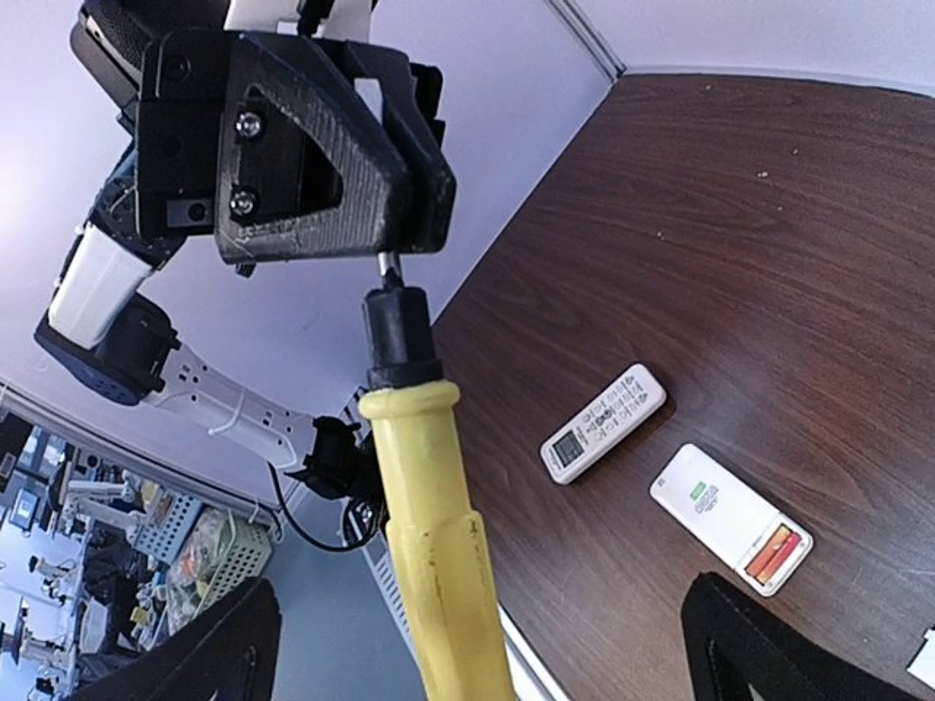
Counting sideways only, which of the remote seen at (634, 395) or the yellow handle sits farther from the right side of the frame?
the yellow handle
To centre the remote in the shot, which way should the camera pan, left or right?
right
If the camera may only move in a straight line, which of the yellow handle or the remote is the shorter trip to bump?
the yellow handle
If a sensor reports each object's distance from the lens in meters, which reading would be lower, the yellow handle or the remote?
the yellow handle
